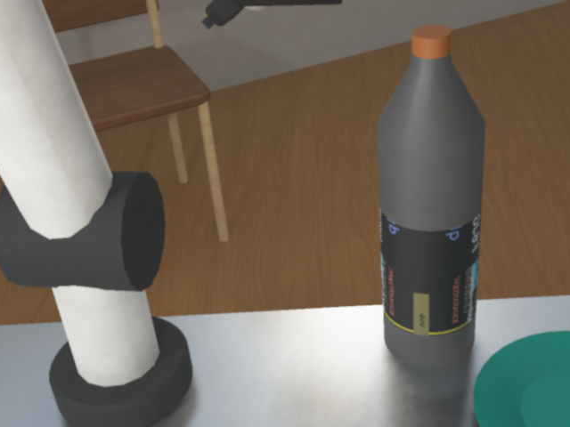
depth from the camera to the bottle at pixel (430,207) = 0.66 m.
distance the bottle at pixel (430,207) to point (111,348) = 0.30 m.
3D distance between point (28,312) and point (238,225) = 0.63 m.
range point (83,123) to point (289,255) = 1.66 m.
